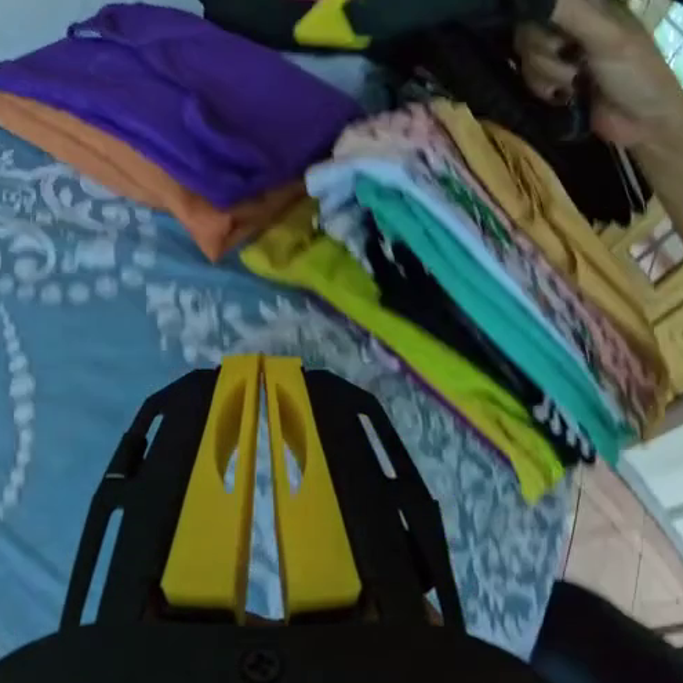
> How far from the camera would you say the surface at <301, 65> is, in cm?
About 66.4 centimeters.
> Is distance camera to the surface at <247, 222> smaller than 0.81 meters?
Yes
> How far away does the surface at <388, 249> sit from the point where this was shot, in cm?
I'd estimate 40.4 centimeters.
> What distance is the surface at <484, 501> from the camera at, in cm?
About 40.8 centimeters from the camera.
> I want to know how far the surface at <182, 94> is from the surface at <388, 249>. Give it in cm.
My estimate is 28.2 centimeters.
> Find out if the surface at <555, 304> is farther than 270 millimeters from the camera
Yes
